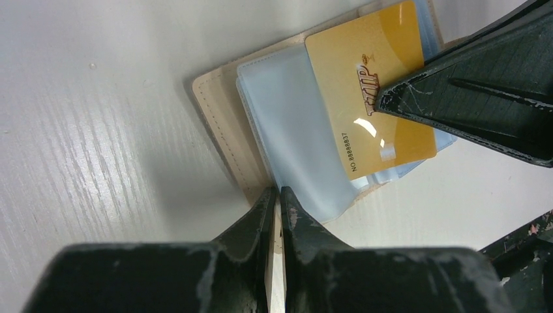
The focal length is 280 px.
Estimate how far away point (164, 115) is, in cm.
12.8
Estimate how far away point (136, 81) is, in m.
0.121
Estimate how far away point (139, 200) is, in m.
0.129
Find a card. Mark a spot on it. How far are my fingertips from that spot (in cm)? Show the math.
Where the fingertips would meet: at (277, 192), depth ≈ 14.9 cm
Card: at (365, 52), depth ≈ 13.8 cm
Ahead = object depth - fingertip depth = 13.8 - 14.9 = -1.1 cm
Right of the fingertips ≈ 4.3 cm
Down from the fingertips ≈ -7.0 cm
Straight-line distance = sqrt(ahead^2 + right^2 + down^2) = sqrt((-1.1)^2 + 4.3^2 + (-7.0)^2) = 8.3 cm
